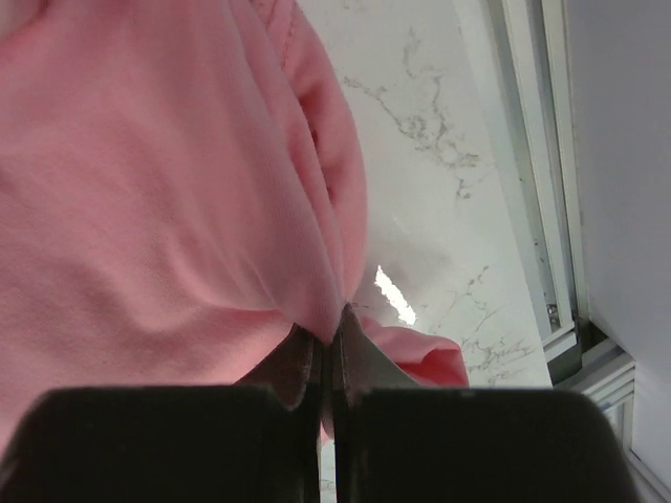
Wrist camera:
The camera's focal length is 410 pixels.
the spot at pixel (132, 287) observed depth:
5.5 in
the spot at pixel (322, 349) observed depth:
3.9 in
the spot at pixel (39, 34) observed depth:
3.8 in
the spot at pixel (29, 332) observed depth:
5.3 in
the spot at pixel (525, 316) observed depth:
10.1 in
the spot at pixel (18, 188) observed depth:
4.4 in
